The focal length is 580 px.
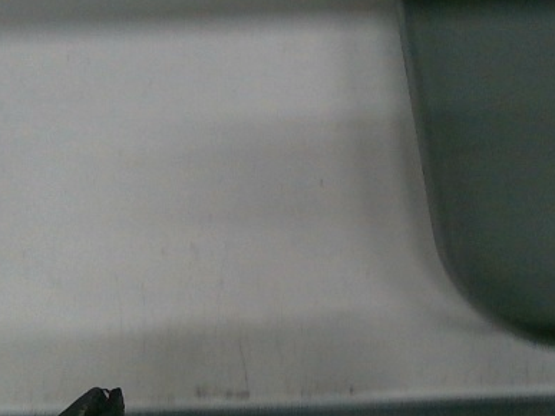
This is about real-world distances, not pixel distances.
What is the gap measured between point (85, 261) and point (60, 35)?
8.2 cm

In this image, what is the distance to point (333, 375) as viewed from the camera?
0.149 meters

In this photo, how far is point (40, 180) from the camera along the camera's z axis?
17.6 centimetres

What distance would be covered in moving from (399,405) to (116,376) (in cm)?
7.2

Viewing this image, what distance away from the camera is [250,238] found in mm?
163

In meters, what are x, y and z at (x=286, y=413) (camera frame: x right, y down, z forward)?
(0.002, 0.054, 0.149)

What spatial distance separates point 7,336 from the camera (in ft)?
0.515

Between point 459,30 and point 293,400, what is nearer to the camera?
point 293,400

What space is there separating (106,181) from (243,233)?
0.144 ft

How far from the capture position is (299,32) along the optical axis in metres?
0.196

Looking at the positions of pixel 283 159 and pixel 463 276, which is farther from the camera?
pixel 283 159

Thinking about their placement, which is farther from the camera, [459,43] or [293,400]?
[459,43]

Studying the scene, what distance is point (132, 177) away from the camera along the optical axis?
174 mm

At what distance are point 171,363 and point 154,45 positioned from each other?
10.4 cm

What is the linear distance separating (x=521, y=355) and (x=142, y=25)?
154 millimetres

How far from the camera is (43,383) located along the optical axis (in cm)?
15.0

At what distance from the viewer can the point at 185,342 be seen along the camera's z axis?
0.504 ft

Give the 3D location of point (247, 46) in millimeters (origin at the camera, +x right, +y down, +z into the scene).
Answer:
(-9, -51, 194)

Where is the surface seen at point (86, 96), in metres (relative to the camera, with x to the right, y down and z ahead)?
(-0.059, -0.034, 0.189)

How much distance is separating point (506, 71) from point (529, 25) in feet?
0.069

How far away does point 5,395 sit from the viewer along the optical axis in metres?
0.152
